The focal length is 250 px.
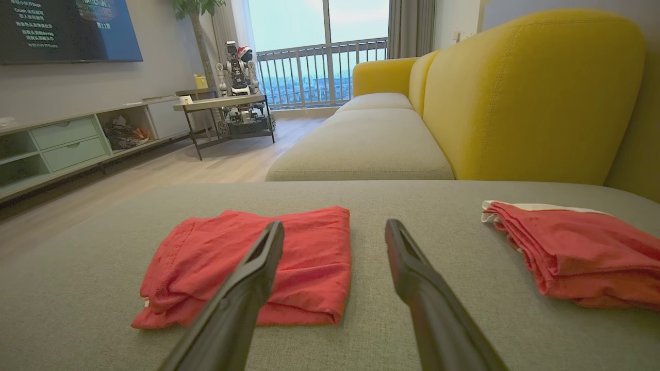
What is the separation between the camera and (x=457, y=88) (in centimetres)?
77.1

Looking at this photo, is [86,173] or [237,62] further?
[237,62]

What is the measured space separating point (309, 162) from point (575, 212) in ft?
1.973

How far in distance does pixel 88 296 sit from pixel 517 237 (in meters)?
0.488

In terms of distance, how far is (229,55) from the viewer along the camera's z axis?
267.9 cm

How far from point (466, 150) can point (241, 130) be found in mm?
2710

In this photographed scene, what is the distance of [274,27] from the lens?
11.901 ft

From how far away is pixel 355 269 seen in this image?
0.282m

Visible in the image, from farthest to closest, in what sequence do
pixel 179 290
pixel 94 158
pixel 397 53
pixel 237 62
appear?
pixel 397 53
pixel 237 62
pixel 94 158
pixel 179 290

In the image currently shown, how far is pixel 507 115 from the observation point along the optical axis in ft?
1.786

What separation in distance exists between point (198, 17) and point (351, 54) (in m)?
1.964

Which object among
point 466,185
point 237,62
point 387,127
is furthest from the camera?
point 237,62

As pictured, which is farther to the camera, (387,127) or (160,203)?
(387,127)

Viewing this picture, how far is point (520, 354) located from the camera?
19.2cm

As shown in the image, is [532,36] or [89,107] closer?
[532,36]

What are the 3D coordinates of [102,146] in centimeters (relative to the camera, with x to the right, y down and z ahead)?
(-174.5, -46.4, 189.7)

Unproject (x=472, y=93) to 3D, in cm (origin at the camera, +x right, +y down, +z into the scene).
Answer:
(35.0, -28.1, 62.1)

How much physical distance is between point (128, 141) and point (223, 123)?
3.130 feet

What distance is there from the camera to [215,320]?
0.065m

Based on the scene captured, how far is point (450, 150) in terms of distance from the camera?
2.540ft

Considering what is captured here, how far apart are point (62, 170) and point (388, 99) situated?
2.387 metres

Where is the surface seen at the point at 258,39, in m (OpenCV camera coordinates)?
(-1.080, -2.484, 3.745)

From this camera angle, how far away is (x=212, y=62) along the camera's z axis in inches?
128.26
